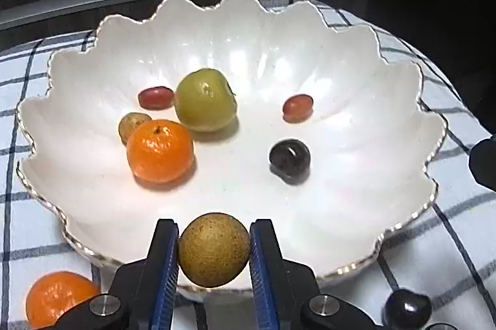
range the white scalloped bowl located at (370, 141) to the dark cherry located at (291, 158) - 69 mm.
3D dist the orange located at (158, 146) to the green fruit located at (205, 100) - 52 mm.
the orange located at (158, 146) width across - 45 mm.
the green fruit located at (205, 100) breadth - 43 mm.
